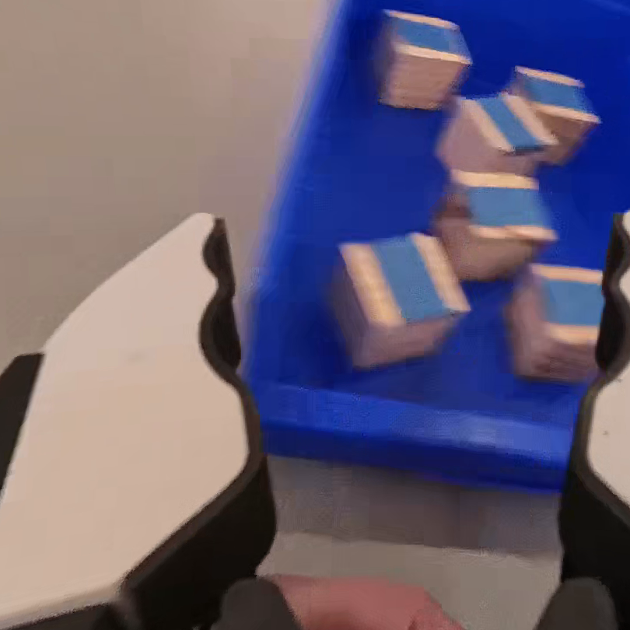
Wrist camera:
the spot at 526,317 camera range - 10.9 inches.
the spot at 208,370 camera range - 3.5 inches.
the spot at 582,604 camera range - 2.2 inches.
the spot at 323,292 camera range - 11.4 inches.
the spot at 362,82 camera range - 14.7 inches.
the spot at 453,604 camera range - 9.1 inches.
